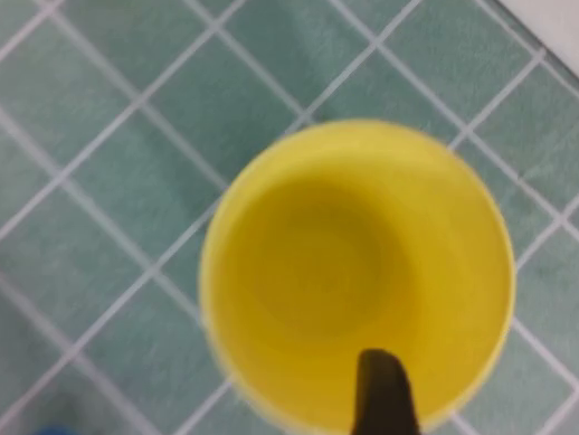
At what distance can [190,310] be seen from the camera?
10.20 inches

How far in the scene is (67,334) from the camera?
25.4 cm

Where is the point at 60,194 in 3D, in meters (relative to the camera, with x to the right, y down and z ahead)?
(-0.088, -0.009, 0.258)

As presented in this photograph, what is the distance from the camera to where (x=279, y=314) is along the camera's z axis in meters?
0.26

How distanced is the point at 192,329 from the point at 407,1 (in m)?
0.16

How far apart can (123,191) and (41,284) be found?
4.7 centimetres

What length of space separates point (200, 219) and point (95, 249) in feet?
0.14

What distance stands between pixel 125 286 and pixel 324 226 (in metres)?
0.08

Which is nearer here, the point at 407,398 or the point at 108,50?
the point at 407,398

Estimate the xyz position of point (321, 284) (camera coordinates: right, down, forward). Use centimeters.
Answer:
(1.3, 2.6, 26.6)

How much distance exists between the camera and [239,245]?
0.26 metres

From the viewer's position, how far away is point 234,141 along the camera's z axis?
0.877 ft

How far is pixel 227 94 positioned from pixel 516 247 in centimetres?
13.2

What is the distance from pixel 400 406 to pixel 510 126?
0.21 meters

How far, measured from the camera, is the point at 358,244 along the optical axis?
268 millimetres

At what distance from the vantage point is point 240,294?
25.9 centimetres

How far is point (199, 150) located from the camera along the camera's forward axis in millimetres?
265

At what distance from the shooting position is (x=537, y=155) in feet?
0.92

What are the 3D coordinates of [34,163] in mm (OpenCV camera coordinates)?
(-99, -21, 258)
